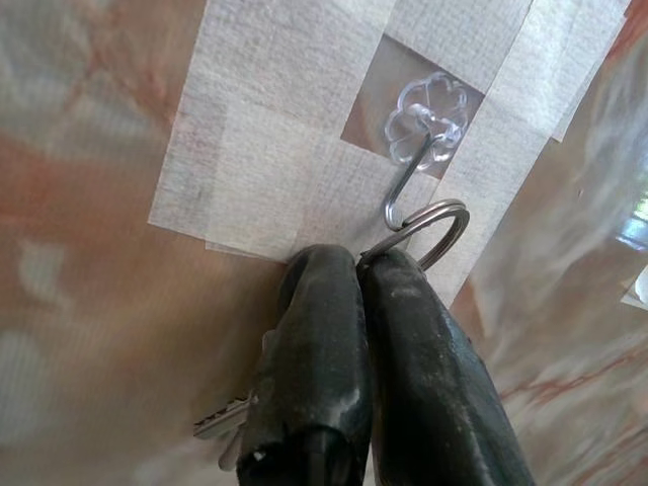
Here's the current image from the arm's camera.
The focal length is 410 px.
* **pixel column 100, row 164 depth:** 74 mm.
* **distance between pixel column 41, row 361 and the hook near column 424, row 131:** 102 mm.
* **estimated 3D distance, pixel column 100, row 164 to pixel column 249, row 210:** 30 mm.
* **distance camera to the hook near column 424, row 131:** 101 mm.
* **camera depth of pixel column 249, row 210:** 91 mm.
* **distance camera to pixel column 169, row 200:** 83 mm.
